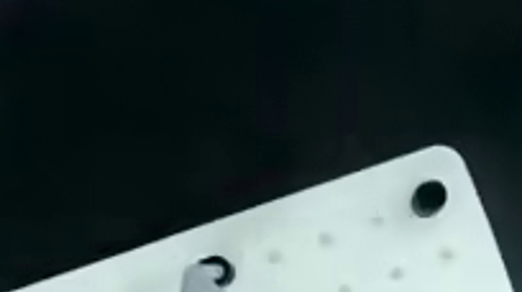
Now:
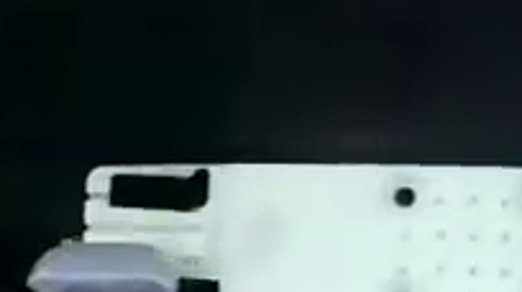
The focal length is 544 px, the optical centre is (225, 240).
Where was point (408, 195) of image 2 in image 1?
[223, 267]
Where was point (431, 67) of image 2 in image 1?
[211, 73]
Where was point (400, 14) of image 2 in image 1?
[154, 21]
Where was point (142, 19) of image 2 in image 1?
out of view
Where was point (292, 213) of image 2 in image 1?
out of view
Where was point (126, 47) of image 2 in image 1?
out of view
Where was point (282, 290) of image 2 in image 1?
out of view
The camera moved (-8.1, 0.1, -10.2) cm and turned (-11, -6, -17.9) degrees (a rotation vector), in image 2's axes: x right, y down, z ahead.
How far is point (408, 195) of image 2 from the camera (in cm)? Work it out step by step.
Same point in image 1: (223, 267)
Lens distortion: too large to triangulate
Depth by eye ~ 28.8 cm
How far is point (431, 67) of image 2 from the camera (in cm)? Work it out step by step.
Same point in image 1: (211, 73)
Lens distortion: too large to triangulate
Depth by eye ~ 30.3 cm
